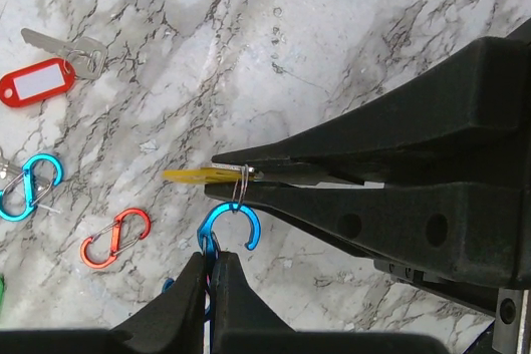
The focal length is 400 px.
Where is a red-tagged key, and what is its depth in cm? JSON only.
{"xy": [26, 86], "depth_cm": 24.3}
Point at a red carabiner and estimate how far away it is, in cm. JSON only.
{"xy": [115, 225], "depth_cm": 25.8}
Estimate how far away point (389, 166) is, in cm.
12.7
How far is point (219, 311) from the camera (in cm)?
9.0
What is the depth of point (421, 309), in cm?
28.9
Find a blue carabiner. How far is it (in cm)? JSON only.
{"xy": [26, 177], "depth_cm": 24.5}
